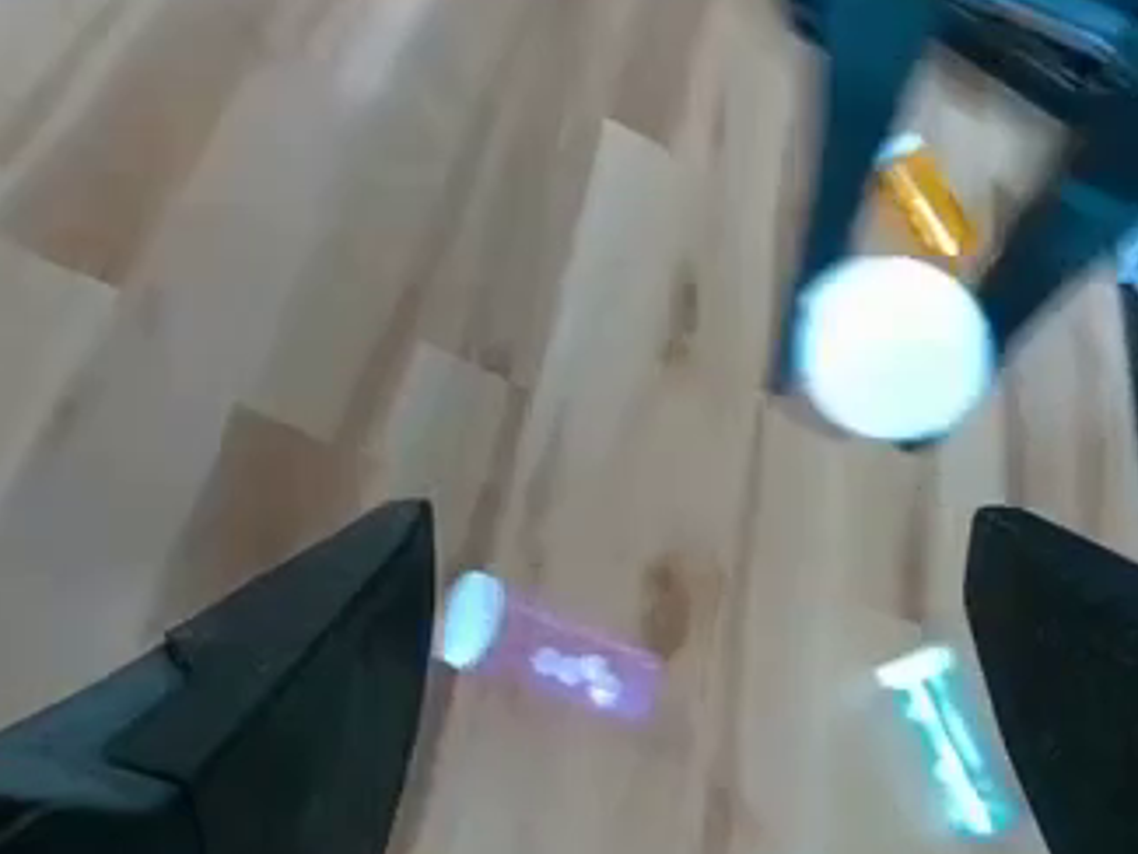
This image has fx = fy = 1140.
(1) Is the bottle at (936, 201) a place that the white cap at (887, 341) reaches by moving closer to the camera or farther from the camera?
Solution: farther
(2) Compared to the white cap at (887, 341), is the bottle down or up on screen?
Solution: up
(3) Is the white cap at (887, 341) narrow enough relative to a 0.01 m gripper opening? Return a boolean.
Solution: false
